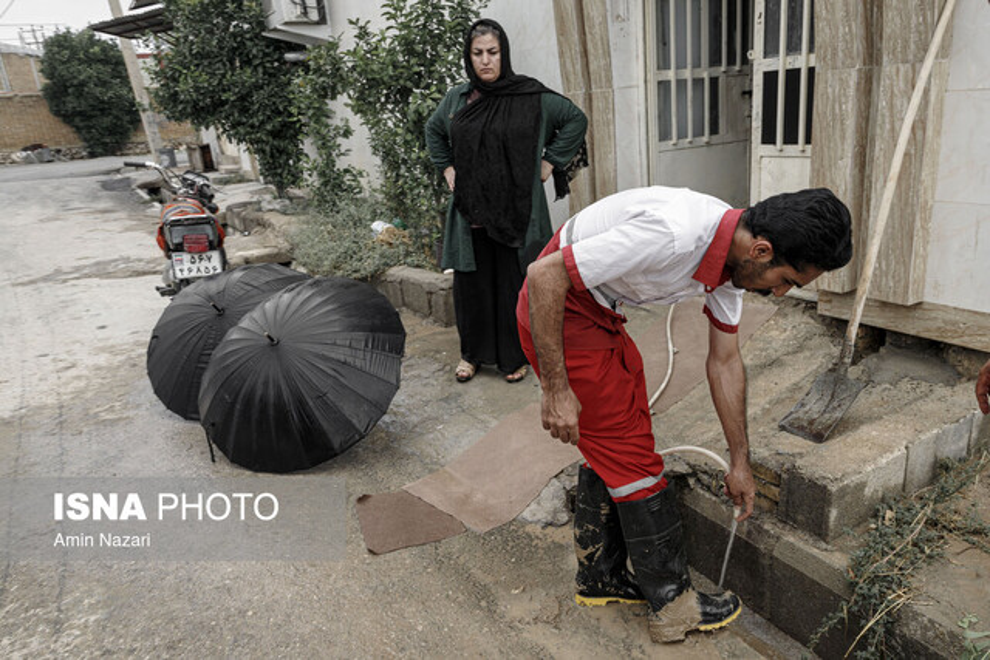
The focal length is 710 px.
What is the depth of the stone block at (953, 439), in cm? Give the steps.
Edge pixels: (968, 414), (957, 460)
Physical size ≈ 18.1 cm
Size in pixels = √((968 - 957)² + (460 - 414)²) = 47 px
Depth = focal length · physical size / size in pixels = 710 · 18.1 / 47 = 273.4 cm
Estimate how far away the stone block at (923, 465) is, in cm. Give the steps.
Edge pixels: (923, 434), (918, 489)
Physical size ≈ 20.2 cm
Size in pixels = √((923 - 918)² + (489 - 434)²) = 55 px
Depth = focal length · physical size / size in pixels = 710 · 20.2 / 55 = 260.8 cm
